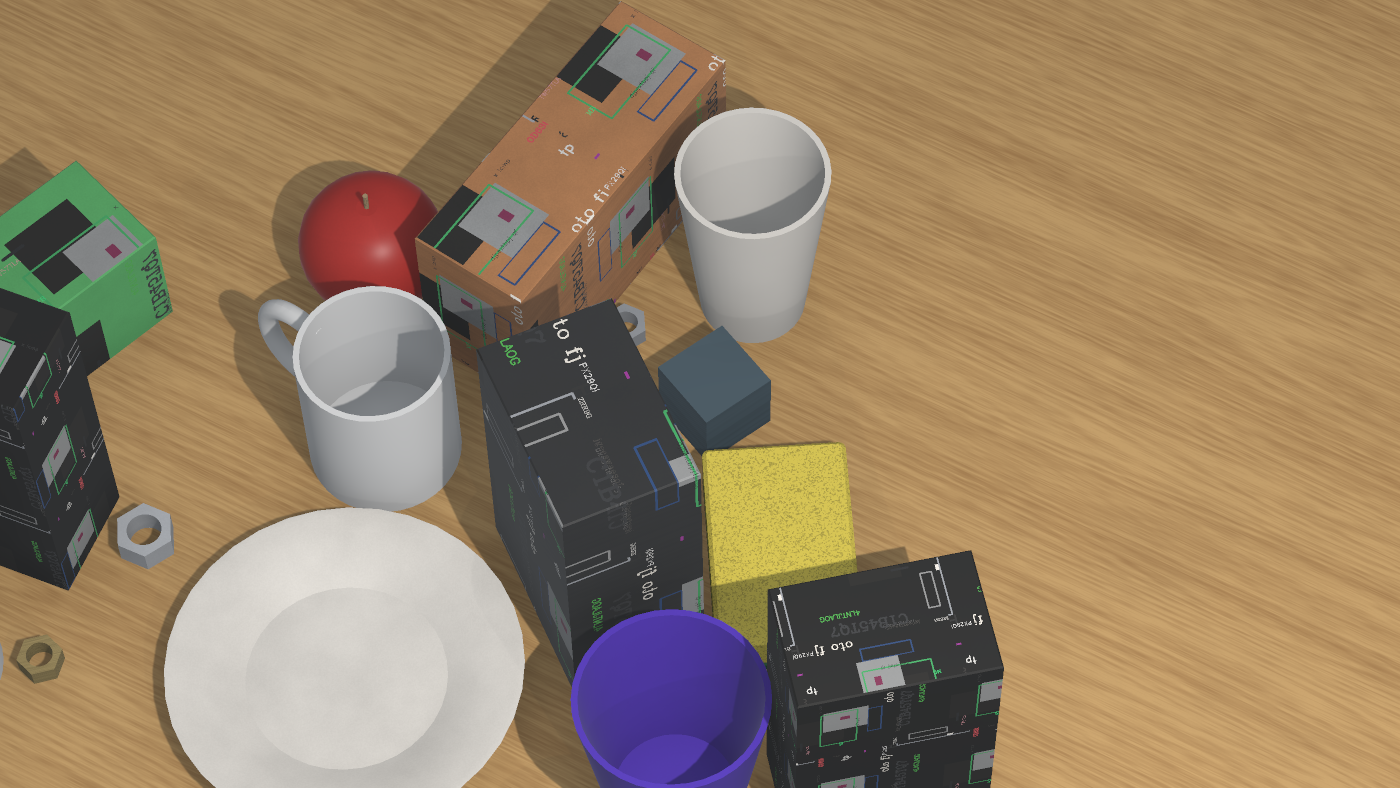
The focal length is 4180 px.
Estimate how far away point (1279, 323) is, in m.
2.093
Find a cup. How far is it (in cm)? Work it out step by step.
Pixel: (752, 195)
Edges: (681, 210), (818, 239)
Apparent span = √((818 − 681)² + (239 − 210)²) = 140 px
Real span ≈ 6.9 cm
Distance from the camera = focal length × real span ÷ apparent span = 4180 × 6.9 ÷ 140 = 206.0 cm
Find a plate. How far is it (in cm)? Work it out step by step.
Pixel: (344, 657)
Edges: (167, 648), (523, 648)
Apparent span = 523 − 167 = 356 px
Real span ≈ 16.9 cm
Distance from the camera = focal length × real span ÷ apparent span = 4180 × 16.9 ÷ 356 = 198.4 cm
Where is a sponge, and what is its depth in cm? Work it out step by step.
Pixel: (773, 526)
Edges: (709, 561), (854, 550)
Apparent span = √((854 − 709)² + (561 − 550)²) = 145 px
Real span ≈ 6.9 cm
Distance from the camera = focal length × real span ÷ apparent span = 4180 × 6.9 ÷ 145 = 198.9 cm
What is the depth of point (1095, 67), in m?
2.172
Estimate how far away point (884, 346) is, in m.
2.088
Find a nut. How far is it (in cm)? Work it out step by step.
Pixel: (139, 522)
Edges: (145, 504), (145, 567)
Apparent span = 567 − 504 = 63 px
Real span ≈ 3.2 cm
Distance from the camera = focal length × real span ÷ apparent span = 4180 × 3.2 ÷ 63 = 212.3 cm
